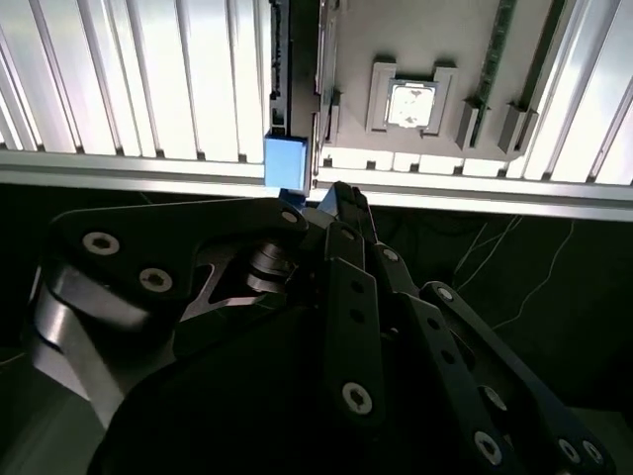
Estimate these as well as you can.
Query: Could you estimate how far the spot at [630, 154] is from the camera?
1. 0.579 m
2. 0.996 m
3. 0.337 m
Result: 3
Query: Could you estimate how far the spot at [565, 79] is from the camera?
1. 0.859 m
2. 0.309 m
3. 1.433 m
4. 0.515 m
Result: 2
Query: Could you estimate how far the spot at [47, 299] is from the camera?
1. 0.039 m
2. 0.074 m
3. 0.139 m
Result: 2
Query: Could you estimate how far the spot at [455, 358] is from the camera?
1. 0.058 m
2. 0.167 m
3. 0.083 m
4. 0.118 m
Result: 3
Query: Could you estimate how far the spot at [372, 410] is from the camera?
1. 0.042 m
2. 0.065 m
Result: 2
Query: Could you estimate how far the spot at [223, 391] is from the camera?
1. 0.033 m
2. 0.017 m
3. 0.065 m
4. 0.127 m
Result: 3
